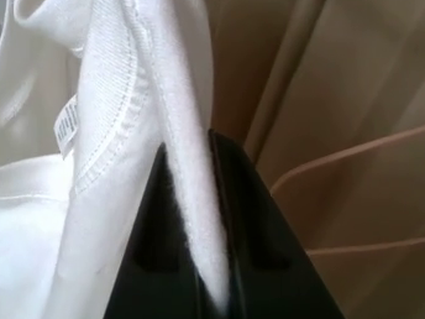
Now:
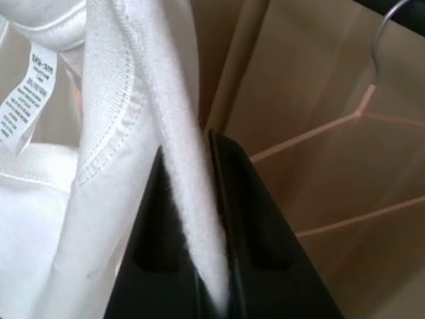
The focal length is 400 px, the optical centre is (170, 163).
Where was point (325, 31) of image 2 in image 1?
[391, 26]
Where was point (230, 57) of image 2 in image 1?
[282, 52]
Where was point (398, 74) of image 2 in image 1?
out of view
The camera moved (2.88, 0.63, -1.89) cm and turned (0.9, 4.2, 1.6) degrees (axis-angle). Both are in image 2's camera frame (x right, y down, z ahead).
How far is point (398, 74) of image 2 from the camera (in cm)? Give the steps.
Match in image 1: out of view, so can't triangulate
Depth ≈ 50.9 cm
